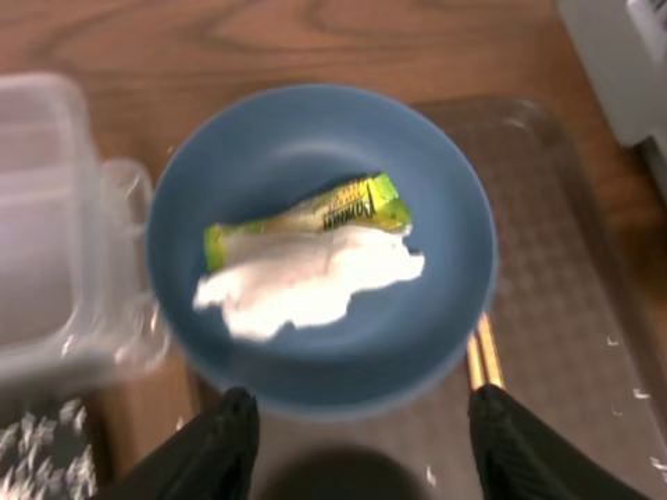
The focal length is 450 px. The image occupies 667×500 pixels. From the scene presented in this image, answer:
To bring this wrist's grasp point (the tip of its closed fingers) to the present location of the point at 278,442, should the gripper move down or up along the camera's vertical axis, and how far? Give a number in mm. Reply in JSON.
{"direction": "down", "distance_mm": 80}

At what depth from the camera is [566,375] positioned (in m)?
0.291

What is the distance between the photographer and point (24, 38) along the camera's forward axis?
0.346m

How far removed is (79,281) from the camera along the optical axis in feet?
0.618

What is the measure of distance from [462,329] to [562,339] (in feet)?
0.312

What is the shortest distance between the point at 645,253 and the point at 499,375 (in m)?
0.156

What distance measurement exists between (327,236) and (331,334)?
6.3 cm

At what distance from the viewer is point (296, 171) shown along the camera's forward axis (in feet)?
1.029

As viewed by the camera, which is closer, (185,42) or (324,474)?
(324,474)

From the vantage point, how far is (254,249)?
272mm

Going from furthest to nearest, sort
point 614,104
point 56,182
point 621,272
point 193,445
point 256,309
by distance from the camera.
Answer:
point 614,104
point 621,272
point 56,182
point 256,309
point 193,445

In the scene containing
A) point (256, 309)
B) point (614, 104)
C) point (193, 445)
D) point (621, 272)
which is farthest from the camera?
point (614, 104)

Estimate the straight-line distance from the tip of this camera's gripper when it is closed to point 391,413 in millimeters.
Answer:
197

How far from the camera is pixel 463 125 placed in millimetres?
347

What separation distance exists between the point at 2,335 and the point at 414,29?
0.366m

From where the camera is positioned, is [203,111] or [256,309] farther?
[203,111]

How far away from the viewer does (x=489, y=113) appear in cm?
34.8

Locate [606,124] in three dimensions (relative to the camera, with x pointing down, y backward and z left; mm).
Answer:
(-105, -362, -228)

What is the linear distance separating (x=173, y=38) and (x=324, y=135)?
0.504ft

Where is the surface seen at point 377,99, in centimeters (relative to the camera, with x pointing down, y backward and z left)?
(-9.7, -28.9, -2.9)

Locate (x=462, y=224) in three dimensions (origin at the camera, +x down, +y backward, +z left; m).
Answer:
(-0.016, -0.285, -0.083)

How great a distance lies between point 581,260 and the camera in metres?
0.318

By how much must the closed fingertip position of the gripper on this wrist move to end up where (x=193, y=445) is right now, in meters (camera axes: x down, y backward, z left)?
(-0.004, 0.026, 0.026)

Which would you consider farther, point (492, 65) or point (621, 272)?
point (492, 65)

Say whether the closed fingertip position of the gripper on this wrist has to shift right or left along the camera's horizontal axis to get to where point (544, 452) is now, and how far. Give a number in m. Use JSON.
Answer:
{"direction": "right", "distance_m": 0.027}

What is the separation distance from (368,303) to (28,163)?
21.8 centimetres

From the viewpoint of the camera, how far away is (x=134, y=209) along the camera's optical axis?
0.988 ft
